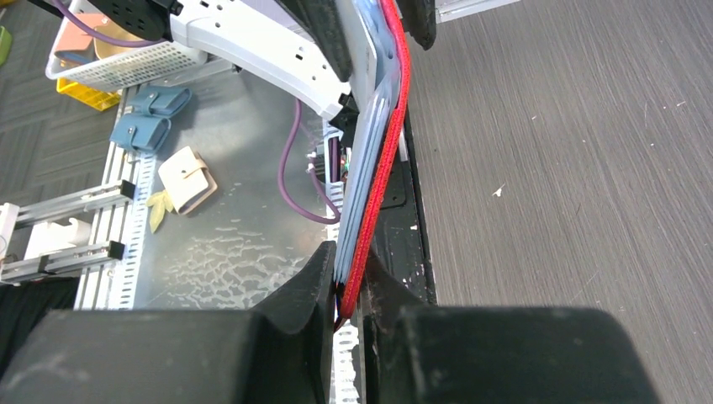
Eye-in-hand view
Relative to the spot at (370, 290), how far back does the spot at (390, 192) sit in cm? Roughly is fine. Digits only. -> 42
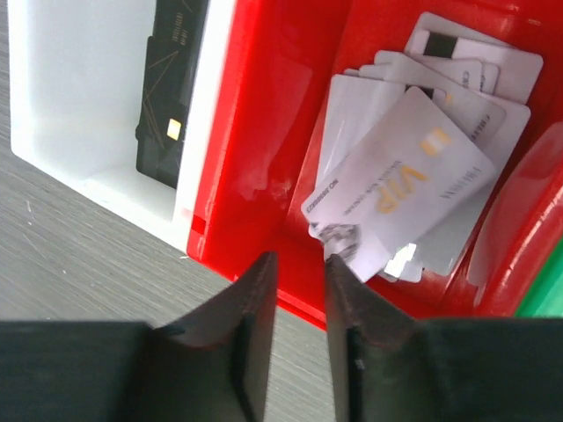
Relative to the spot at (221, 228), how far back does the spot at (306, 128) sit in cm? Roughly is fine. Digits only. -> 3
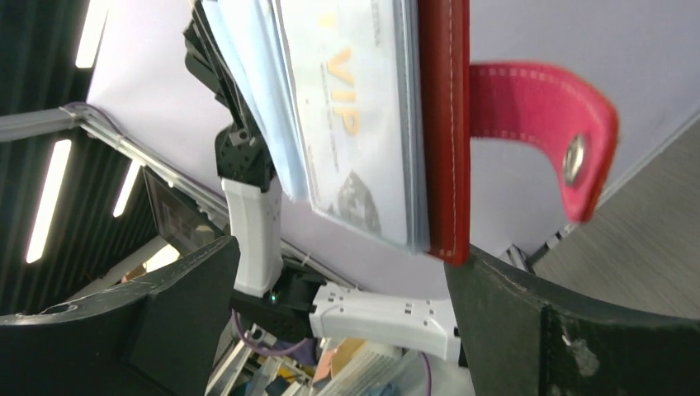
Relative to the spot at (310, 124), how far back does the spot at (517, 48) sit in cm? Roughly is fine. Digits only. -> 45
